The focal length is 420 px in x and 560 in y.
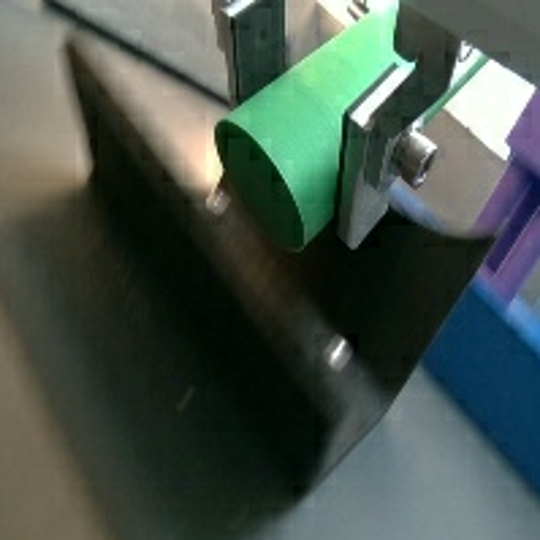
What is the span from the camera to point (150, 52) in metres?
0.357

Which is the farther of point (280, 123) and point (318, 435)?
point (280, 123)

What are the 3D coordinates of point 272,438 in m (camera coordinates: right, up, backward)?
(0.001, -0.036, -0.123)

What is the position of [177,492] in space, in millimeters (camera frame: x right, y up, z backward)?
(-21, -38, -98)

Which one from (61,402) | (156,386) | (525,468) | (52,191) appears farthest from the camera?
(525,468)

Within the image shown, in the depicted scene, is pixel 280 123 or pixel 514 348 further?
pixel 514 348

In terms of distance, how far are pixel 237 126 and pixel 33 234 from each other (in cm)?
6.5

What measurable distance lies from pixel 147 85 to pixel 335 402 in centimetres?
27.4

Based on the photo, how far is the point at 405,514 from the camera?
146 millimetres

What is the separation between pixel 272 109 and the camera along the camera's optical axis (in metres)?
0.128

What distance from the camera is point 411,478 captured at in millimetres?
164

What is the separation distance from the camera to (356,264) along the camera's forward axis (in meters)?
0.185

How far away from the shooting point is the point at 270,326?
0.338 ft

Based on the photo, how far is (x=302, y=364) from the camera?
0.322 ft

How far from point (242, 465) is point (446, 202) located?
0.530 metres

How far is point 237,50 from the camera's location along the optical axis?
0.131m

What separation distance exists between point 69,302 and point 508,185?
0.255 metres
